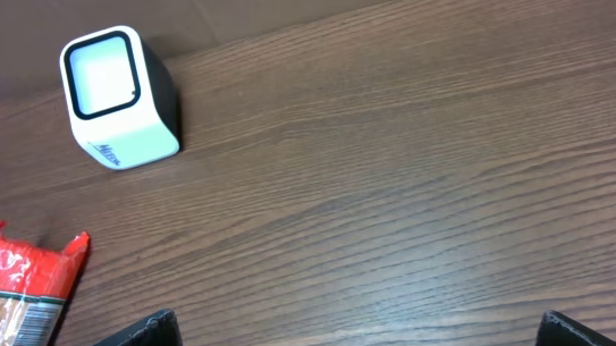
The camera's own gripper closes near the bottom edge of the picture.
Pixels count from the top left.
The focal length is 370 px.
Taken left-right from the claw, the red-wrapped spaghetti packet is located 29 cm to the left.
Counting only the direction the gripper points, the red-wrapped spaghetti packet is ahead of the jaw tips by 20 cm.
